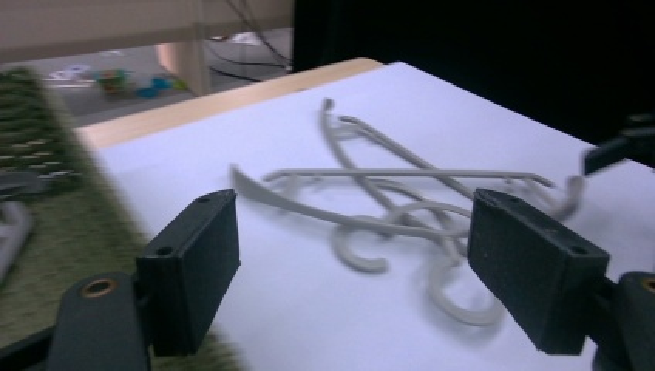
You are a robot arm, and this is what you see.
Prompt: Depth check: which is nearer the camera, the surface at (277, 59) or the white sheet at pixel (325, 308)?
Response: the white sheet at pixel (325, 308)

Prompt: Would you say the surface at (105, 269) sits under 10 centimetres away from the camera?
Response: no

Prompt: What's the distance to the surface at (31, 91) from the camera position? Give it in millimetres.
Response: approximately 282 millimetres

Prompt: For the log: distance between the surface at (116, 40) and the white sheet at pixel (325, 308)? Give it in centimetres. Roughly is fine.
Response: approximately 155 centimetres

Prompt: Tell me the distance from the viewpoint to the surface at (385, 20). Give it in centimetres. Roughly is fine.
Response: approximately 124 centimetres

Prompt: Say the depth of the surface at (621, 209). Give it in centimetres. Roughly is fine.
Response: approximately 41 centimetres

